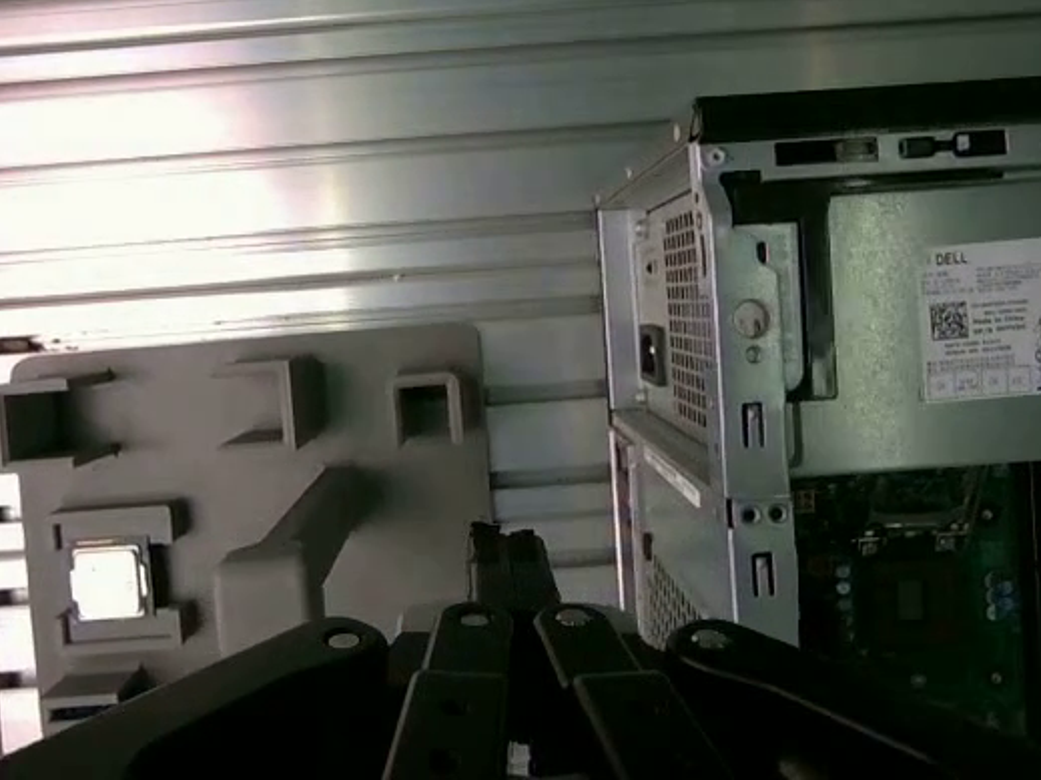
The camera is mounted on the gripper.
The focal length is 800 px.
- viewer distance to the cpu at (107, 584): 35.4 cm
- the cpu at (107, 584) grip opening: 3.4 cm
